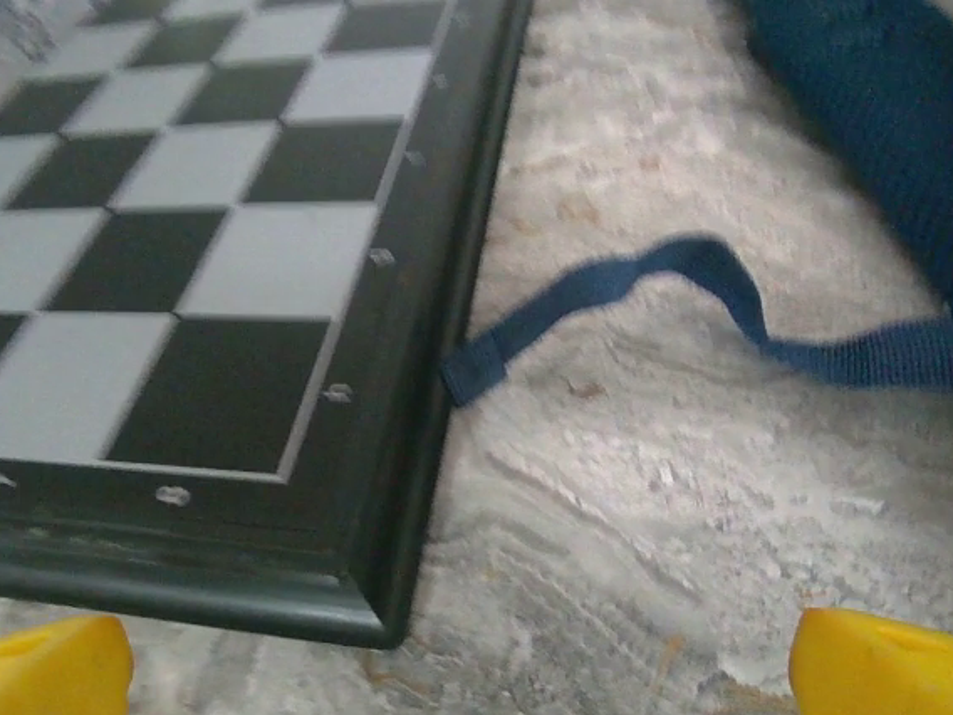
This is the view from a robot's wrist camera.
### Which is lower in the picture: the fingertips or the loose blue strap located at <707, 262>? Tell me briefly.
In the picture, the fingertips appear lower than the loose blue strap located at <707, 262>.

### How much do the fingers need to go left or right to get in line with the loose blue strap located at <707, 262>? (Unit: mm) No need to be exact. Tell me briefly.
My estimate is 63 mm to the right.

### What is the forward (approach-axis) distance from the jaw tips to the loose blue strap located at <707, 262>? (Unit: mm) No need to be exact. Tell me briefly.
Roughly 95 mm ahead of the tips.

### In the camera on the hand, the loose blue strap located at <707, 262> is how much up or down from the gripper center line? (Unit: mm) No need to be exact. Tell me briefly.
You need 33 mm up.

